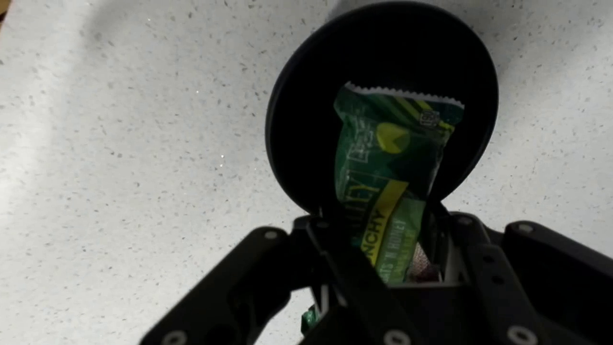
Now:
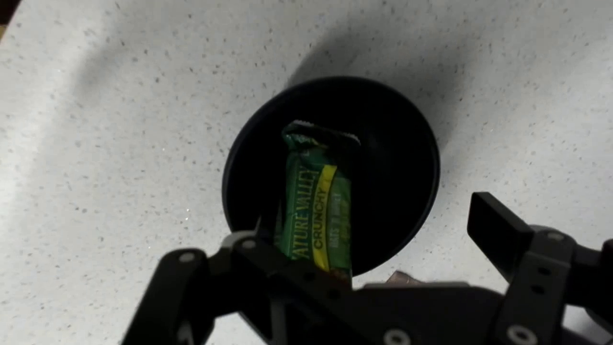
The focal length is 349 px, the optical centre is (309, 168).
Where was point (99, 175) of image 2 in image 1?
[133, 118]
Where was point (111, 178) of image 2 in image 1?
[145, 122]
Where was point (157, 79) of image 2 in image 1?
[190, 14]
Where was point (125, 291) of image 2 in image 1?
[162, 236]
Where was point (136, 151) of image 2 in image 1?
[169, 94]
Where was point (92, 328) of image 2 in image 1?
[132, 270]
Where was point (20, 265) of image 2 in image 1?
[60, 208]
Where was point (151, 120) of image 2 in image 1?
[184, 60]
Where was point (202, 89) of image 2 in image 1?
[237, 25]
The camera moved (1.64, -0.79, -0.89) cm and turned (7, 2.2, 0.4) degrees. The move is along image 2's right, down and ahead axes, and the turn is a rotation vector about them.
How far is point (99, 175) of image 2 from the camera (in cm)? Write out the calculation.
In image 1: (133, 118)
Lens distortion: small
Without the rotation = (133, 118) rotated by (-7, -2.2, -0.4) degrees = (117, 162)
Disparity in x = 117 - 99 = 18 px
Pixels from centre = 117 - 309 = -192 px
Depth = (focal length * move right - pixels from centre * move ahead) / disparity = (349 * 1.64 - (-192) * (-0.89)) / 18 = (572.36 - 170.88) / 18 = 401.48 / 18 = 22.3 cm
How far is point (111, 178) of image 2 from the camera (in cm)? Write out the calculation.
In image 1: (145, 122)
Lens distortion: small
Without the rotation = (145, 122) rotated by (-7, -2.2, -0.4) degrees = (130, 166)
Disparity in x = 130 - 111 = 19 px
Pixels from centre = 130 - 309 = -179 px
Depth = (focal length * move right - pixels from centre * move ahead) / disparity = (349 * 1.64 - (-179) * (-0.89)) / 19 = (572.36 - 159.31) / 19 = 413.05 / 19 = 21.7 cm
